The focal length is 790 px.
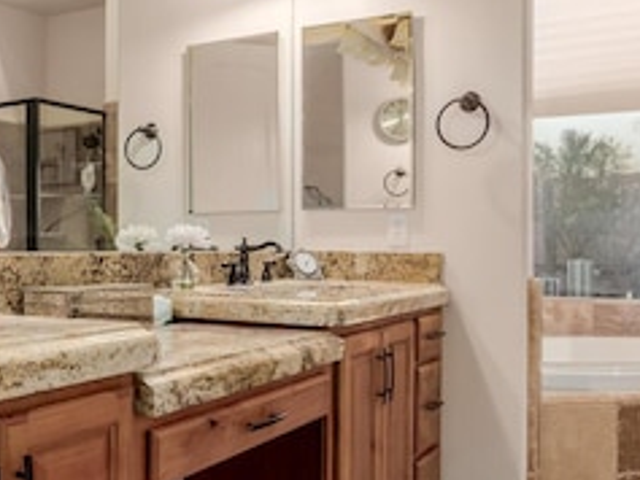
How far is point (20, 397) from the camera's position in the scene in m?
0.98

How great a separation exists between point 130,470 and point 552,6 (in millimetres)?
3830

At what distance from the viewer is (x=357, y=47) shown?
9.91ft

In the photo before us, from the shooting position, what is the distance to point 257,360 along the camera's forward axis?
1.57m

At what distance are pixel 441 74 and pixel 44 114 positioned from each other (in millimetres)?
1498

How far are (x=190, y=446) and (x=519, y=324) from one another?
166 cm

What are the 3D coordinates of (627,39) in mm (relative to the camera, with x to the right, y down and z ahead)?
(1487, -1001, 4271)

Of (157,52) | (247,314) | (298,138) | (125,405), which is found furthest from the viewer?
(298,138)

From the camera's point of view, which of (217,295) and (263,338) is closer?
(263,338)

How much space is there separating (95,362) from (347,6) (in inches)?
88.2

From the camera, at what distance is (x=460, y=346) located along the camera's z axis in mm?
2839

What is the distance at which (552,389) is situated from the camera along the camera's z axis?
307 cm

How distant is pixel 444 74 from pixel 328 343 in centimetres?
138

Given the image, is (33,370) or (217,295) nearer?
(33,370)

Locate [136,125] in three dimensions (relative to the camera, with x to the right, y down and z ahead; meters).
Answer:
(-0.57, -0.35, 2.34)

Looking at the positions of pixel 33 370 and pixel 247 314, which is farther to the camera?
pixel 247 314

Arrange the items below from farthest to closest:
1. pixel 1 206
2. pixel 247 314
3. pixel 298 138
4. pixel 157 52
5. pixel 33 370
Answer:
pixel 298 138 > pixel 157 52 > pixel 247 314 > pixel 1 206 > pixel 33 370

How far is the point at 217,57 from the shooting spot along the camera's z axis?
2.85m

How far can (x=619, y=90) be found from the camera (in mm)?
4296

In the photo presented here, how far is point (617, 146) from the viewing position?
4.35 meters

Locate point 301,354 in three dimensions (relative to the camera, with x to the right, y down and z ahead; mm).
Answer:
(-52, 251, 1735)

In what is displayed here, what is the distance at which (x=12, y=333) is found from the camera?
1148 millimetres

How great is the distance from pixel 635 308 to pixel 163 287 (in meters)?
2.72
